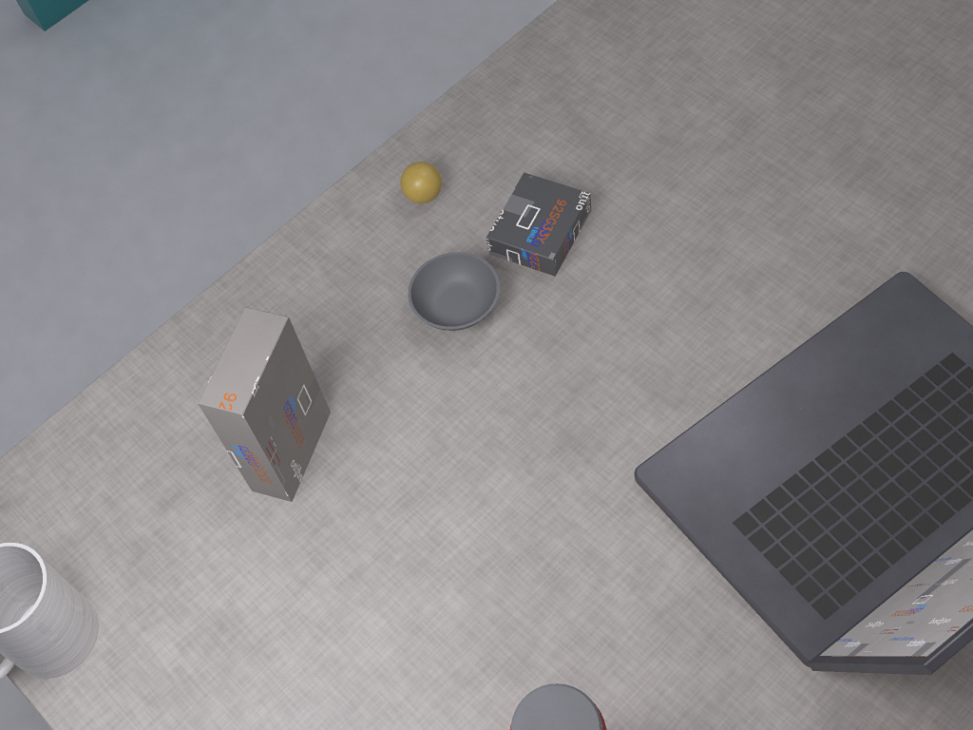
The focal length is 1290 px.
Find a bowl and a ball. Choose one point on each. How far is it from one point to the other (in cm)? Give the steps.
Bowl: at (453, 291), depth ≈ 126.9 cm
Ball: at (421, 182), depth ≈ 130.0 cm
Offset across the image ≈ 11.6 cm
Depth offset = 130.0 - 126.9 = 3.1 cm
Total distance = sqrt(offset across the image^2 + depth offset^2) = sqrt(11.6^2 + 3.1^2) = 12.0 cm
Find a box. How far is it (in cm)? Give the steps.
Position in the image: (266, 404)
Edge pixels: (238, 468), (296, 335)
Apparent size = sqrt((296 - 238)^2 + (468 - 335)^2) = 145 px
Actual size ≈ 13.2 cm
Depth = focal length * actual size / apparent size = 1290 * 13.2 / 145 = 117.4 cm
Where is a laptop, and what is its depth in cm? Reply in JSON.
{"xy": [844, 488], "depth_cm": 111.1}
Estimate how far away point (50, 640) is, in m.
1.06
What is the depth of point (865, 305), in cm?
120.2
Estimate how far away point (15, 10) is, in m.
2.57
